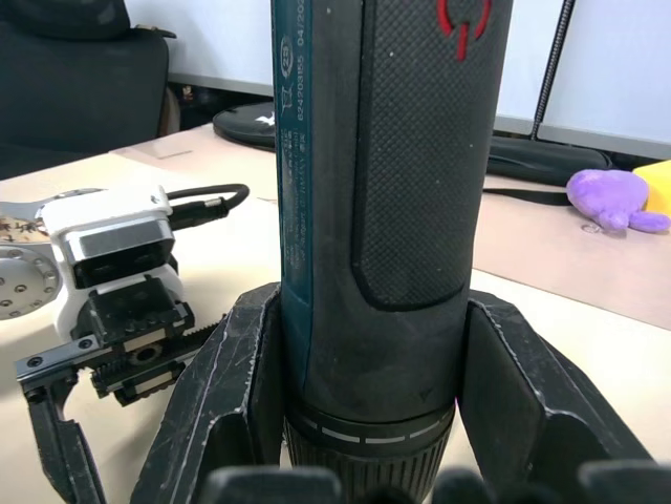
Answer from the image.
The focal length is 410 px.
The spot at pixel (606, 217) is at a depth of 17 in.
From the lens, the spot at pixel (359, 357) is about 3 in away.
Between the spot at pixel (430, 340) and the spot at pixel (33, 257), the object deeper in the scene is the spot at pixel (33, 257).
